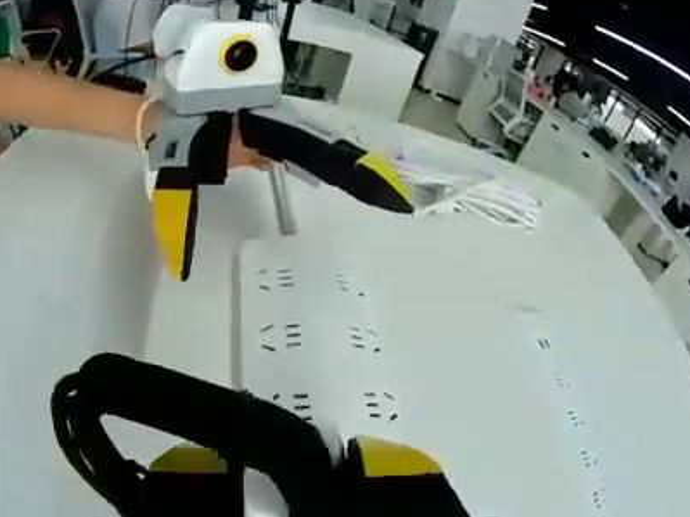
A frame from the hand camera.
Q1. How far does the strip at 317,334 lie from the point of view of this shot?
A1. 21.2 cm

Q2. How far does the spot at pixel 526,144 lie from the point of view of this shot?
A2. 263.4 cm

Q3. How far does the spot at pixel 500,479 lie from the point of view of this shot?
A3. 20.6 cm

